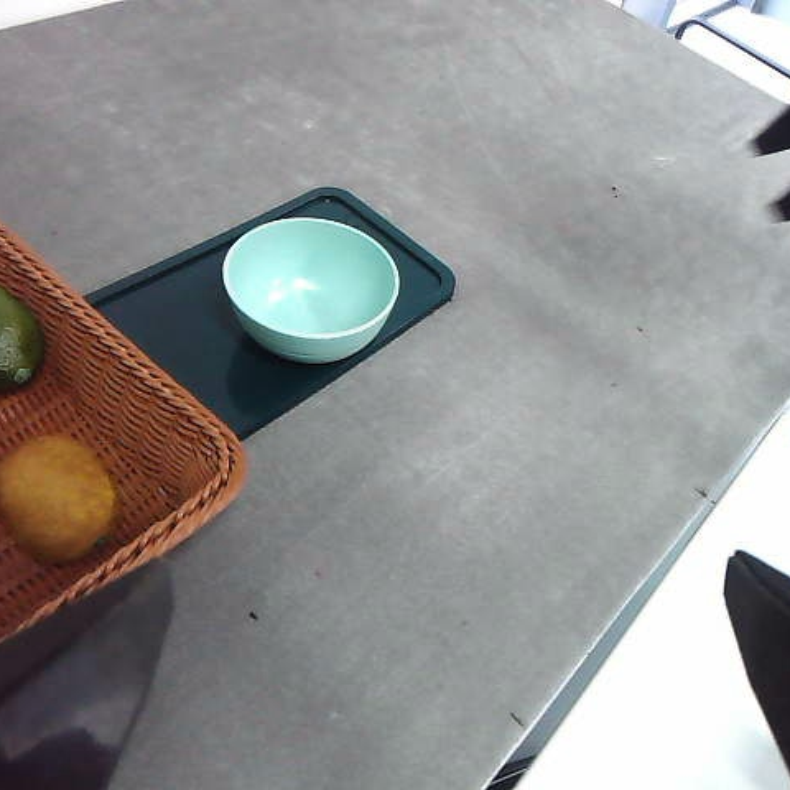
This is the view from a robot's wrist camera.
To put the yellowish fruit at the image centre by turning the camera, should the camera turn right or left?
left
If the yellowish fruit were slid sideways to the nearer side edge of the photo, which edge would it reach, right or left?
left
